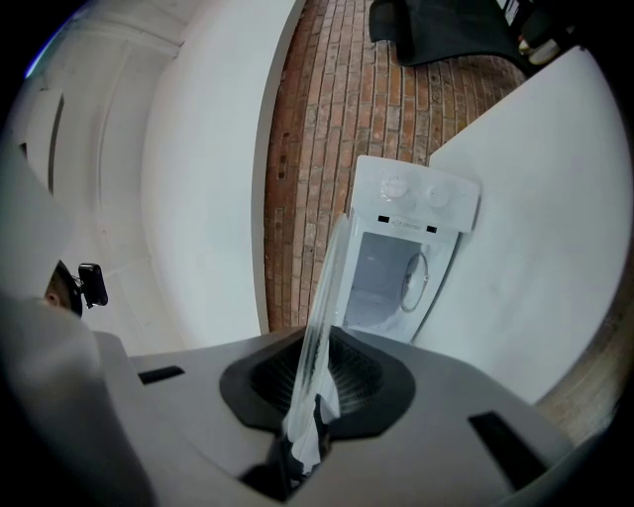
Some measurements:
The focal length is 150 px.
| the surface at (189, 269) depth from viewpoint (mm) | 858 |
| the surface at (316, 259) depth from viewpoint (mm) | 722 |
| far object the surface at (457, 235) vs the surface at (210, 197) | surface at (210, 197) |
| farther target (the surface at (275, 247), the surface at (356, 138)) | surface at (275, 247) |
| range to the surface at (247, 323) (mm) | 837 |
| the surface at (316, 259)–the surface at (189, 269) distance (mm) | 919 |
